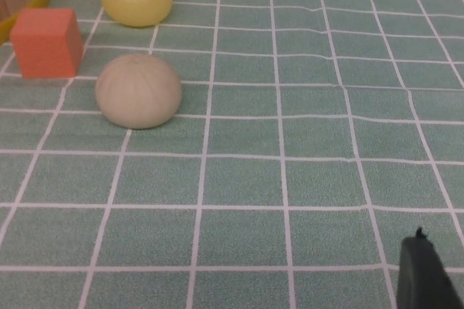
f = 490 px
Input: i wonder if the orange cube at pixel x=46, y=36 is wider than 3 cm
Write 1 for yes and 0 for no.
Output: 1
